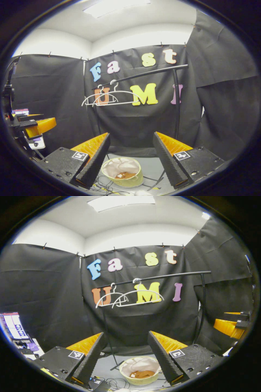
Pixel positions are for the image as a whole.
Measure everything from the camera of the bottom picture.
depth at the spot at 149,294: 110cm
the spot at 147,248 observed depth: 113cm
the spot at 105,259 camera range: 120cm
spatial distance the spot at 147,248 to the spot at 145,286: 67cm
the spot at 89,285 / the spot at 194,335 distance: 185cm
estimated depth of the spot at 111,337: 116cm
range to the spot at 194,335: 92cm
